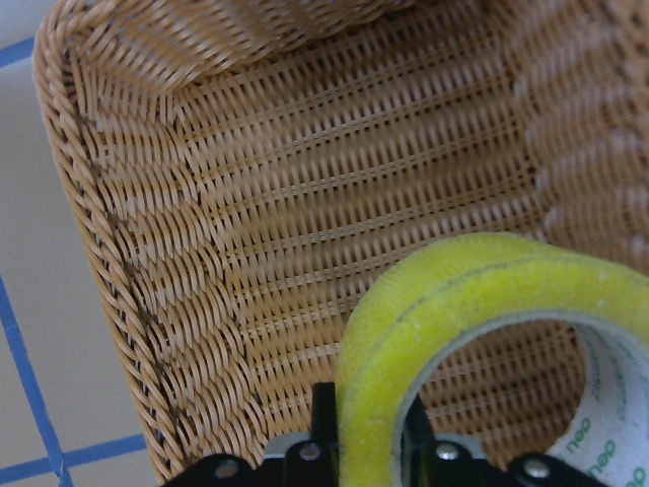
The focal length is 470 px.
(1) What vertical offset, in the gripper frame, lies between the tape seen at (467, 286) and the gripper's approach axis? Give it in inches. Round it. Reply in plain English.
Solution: Target offset 2 inches up.
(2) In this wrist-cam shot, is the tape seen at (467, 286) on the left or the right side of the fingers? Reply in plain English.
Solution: Confirmed: right.
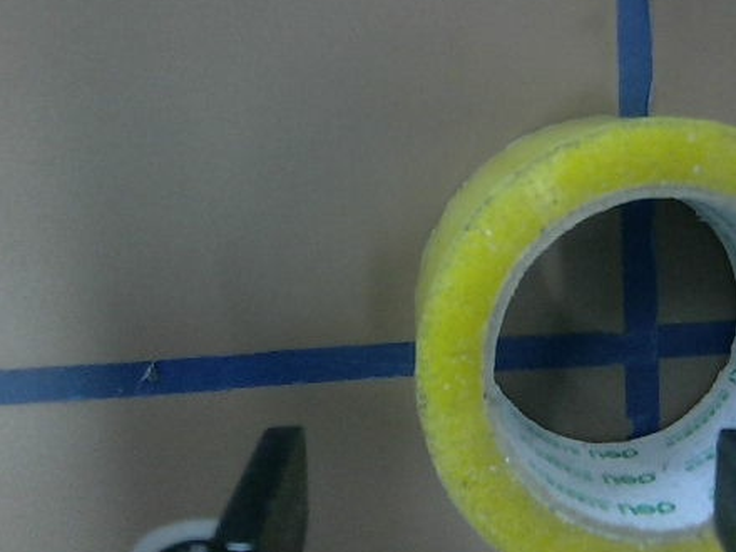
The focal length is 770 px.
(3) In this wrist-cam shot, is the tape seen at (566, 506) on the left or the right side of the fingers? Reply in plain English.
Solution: Confirmed: right.
